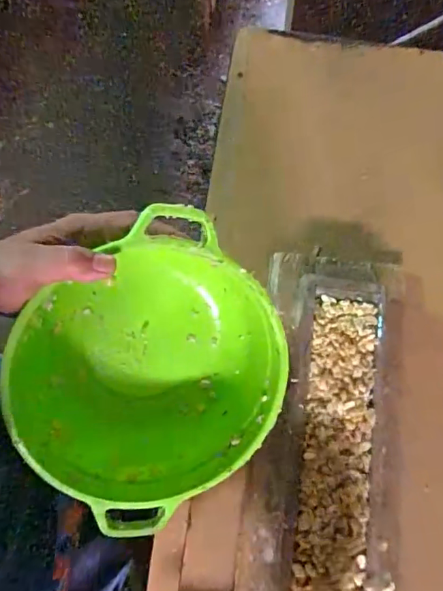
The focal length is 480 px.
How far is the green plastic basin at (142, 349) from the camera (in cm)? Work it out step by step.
Edge pixels: (28, 464), (260, 283)
Actual size ≈ 24.6 cm
Size in pixels = sqrt((260 - 28)^2 + (464 - 283)^2) = 294 px
Distance from the camera = focal length * actual size / size in pixels = 480 * 24.6 / 294 = 40.2 cm
